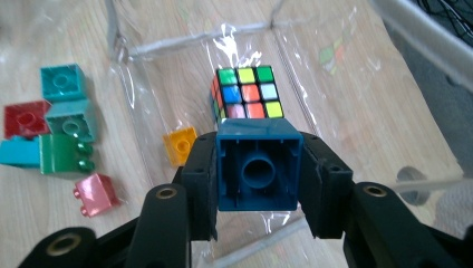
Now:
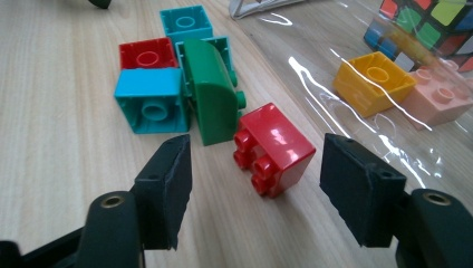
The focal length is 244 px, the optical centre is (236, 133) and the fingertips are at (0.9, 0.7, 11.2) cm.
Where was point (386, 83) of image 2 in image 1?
[184, 154]
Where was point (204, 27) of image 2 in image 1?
[74, 90]
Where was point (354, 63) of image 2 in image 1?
[171, 137]
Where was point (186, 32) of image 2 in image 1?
[59, 96]
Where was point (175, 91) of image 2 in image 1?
[38, 160]
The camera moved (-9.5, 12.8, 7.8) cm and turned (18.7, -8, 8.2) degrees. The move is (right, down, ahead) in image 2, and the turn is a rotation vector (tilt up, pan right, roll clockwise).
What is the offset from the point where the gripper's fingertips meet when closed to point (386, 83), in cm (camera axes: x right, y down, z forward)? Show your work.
In image 1: (184, 154)
Lens distortion: small
With the camera's turn undone = (184, 154) rotated by (-18.7, 8, -8.2) degrees = (226, 244)
Disparity in y = 244 - 83 = 161 px
Pixels from centre = 244 - 133 = 111 px
Depth = (focal length · move down - pixels from centre · move ahead) / disparity = (244 · 12.8 - 111 · 7.8) / 161 = (3123.2 - 865.8) / 161 = 2257.4 / 161 = 14.0 cm
Right of the camera = (x - centre x) · depth / focal length = (386 - 236) · 14.0 / 244 = 8.6 cm
Down from the camera = (y - centre y) · depth / focal length = (83 - 133) · 14.0 / 244 = -2.9 cm
From the fingertips = (right, down, depth) - fingertips = (8.6, -2.9, 14.0) - (0.9, 0.7, 11.2) = (7.7, -3.6, 2.8) cm
Between the fingers? no
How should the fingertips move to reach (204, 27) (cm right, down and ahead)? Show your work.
In image 1: (74, 90)
Lens distortion: small
With the camera's turn undone = (74, 90) rotated by (-18.7, 8, -8.2) degrees = (119, 190)
Disparity in y = 190 - 27 = 163 px
Pixels from centre = 190 - 133 = 57 px
Depth = (focal length · move down - pixels from centre · move ahead) / disparity = (244 · 12.8 - 57 · 7.8) / 163 = (3123.2 - 444.6) / 163 = 2678.6 / 163 = 16.4 cm
Right of the camera = (x - centre x) · depth / focal length = (204 - 236) · 16.4 / 244 = -2.2 cm
Down from the camera = (y - centre y) · depth / focal length = (27 - 133) · 16.4 / 244 = -7.1 cm
From the fingertips = (right, down, depth) - fingertips = (-2.2, -7.1, 16.4) - (0.9, 0.7, 11.2) = (-3.1, -7.8, 5.2) cm
Between the fingers? no
